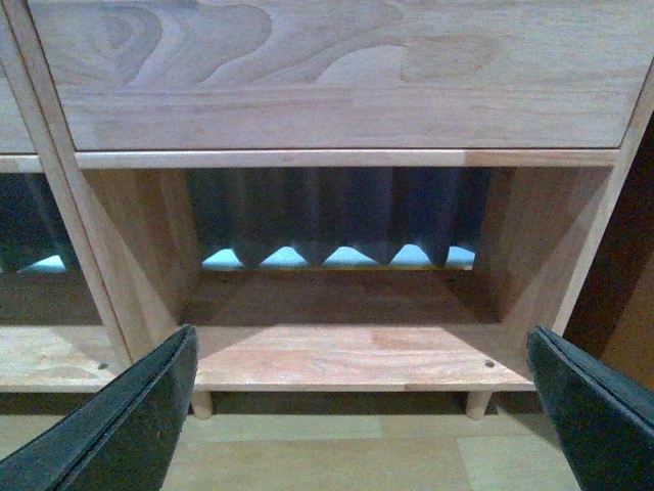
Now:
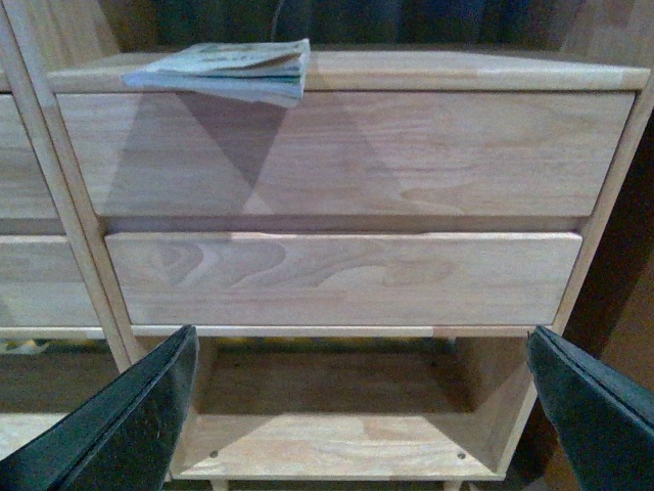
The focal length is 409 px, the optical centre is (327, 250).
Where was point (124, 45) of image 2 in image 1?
hidden
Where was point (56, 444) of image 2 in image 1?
on the gripper
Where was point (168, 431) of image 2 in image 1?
on the gripper
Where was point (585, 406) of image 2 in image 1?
on the gripper
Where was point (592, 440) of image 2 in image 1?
on the gripper
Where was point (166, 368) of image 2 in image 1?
on the gripper
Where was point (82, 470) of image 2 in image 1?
on the gripper
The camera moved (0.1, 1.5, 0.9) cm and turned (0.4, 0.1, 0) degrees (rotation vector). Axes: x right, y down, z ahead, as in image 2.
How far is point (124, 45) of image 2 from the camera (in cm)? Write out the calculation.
Match in image 1: hidden, so can't triangulate
Depth by eye ≈ 51.7 cm
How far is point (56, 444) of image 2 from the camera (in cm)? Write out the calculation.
Match in image 1: it moves with the camera, so can't triangulate
Depth by eye ≈ 6.3 cm
